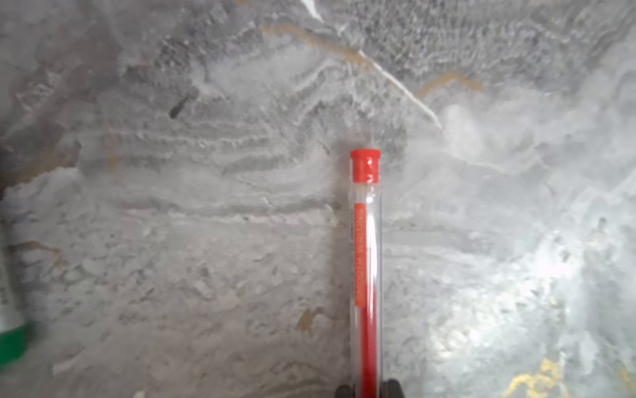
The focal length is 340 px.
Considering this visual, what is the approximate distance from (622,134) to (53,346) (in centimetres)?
17.1

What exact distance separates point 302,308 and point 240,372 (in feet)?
0.08

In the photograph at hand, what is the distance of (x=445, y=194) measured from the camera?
0.09m

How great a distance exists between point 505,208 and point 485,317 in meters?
0.03

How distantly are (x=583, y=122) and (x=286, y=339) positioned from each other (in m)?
0.10

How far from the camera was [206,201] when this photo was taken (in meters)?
0.10

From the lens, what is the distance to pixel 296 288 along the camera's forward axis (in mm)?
98

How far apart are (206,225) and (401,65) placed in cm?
6.8

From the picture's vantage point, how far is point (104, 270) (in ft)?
0.33

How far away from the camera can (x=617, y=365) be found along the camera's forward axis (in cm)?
9.3

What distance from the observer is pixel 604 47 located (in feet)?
0.29

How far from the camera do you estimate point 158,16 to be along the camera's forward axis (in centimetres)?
9.6

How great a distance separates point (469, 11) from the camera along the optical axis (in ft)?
0.30

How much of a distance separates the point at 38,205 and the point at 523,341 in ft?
0.46

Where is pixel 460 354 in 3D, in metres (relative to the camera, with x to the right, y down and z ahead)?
(0.043, 0.044, 0.096)

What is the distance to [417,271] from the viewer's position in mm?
96

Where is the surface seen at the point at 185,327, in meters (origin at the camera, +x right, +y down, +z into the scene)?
(-0.036, 0.034, 0.100)

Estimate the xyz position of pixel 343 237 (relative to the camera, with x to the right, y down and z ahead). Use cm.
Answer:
(0.8, 1.0, 9.6)
